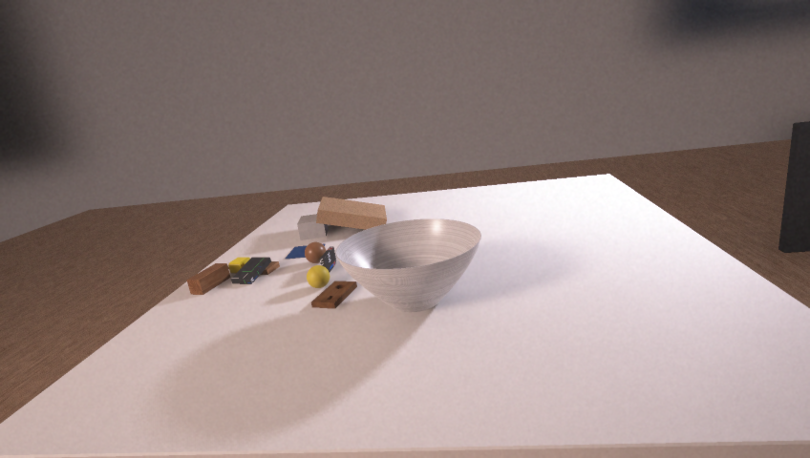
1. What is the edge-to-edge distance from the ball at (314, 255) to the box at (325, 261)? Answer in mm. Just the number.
15
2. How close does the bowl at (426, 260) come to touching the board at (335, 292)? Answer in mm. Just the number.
55
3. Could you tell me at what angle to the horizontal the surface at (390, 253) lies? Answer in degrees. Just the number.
54
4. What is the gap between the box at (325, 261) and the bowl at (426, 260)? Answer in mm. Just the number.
122
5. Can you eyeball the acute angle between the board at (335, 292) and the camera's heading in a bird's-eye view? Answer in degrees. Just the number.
22
